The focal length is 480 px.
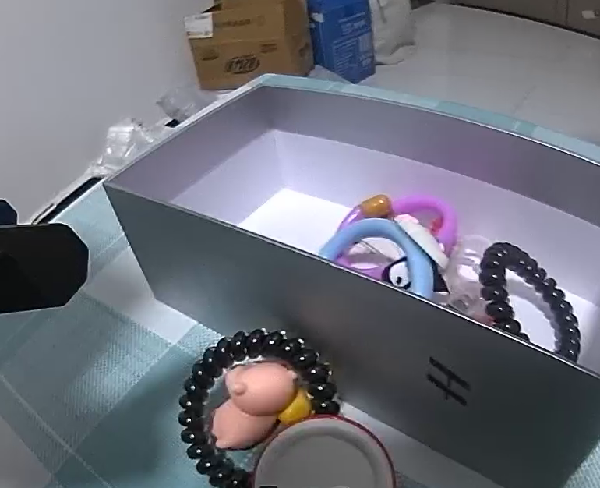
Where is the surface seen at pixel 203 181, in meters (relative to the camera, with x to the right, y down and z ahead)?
(-0.043, -0.029, 0.214)

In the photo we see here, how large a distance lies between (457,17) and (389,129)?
7.289 ft

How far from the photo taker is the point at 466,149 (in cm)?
17.9

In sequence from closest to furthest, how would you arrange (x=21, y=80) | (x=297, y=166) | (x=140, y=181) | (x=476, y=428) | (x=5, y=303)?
(x=5, y=303)
(x=476, y=428)
(x=140, y=181)
(x=297, y=166)
(x=21, y=80)

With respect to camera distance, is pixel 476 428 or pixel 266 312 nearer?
pixel 476 428

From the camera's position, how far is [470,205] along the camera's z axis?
191 millimetres

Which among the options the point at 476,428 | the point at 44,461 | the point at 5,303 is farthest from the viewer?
the point at 44,461

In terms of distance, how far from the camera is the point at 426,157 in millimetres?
194

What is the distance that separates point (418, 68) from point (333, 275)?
1.56 m

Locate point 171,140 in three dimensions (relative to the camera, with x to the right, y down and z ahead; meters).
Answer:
(-0.052, -0.045, 0.193)

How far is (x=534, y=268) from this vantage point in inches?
6.49

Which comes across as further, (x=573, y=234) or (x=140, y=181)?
(x=140, y=181)

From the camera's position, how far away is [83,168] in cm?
107.4

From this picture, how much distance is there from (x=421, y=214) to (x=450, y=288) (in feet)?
0.14

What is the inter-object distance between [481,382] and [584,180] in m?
0.10

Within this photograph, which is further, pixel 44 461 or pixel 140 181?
pixel 140 181

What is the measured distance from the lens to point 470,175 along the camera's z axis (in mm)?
184

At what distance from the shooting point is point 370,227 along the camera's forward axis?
0.581 feet

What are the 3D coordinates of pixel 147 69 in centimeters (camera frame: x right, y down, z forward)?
(-37.3, -46.1, 112.6)

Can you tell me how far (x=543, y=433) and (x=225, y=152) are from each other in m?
0.17

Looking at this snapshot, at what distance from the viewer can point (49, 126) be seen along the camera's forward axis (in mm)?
968

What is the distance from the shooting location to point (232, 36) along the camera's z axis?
1.08 metres

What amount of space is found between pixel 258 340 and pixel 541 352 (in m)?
0.09
